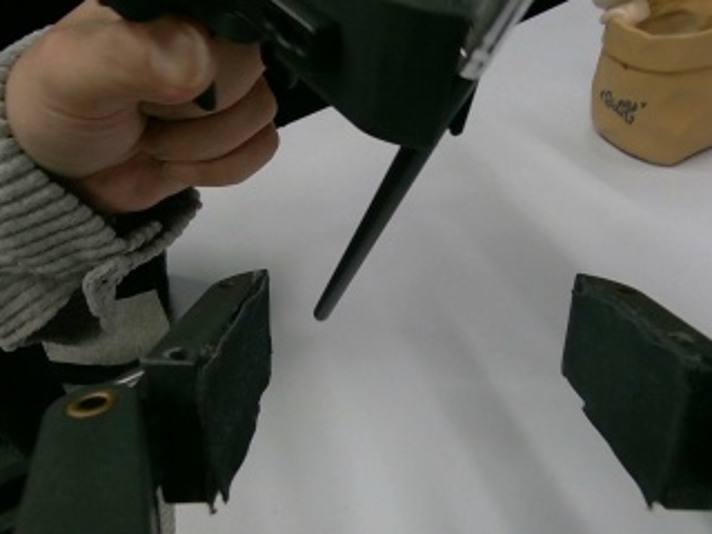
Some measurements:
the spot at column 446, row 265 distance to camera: 0.28 m
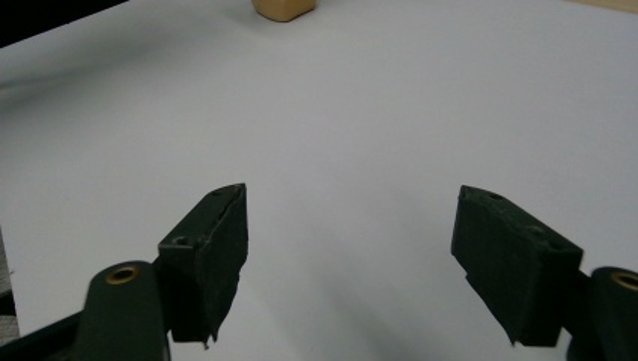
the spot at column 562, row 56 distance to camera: 0.27 m
